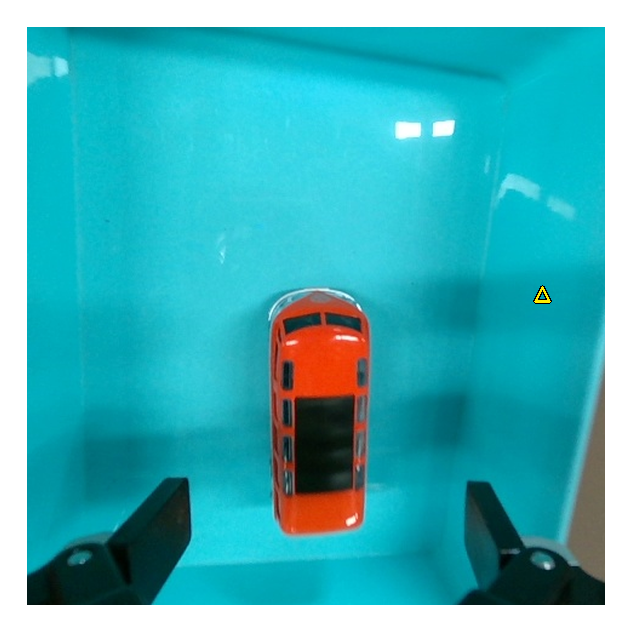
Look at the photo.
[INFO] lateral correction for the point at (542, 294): Right
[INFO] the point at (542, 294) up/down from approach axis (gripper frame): Up 7 cm
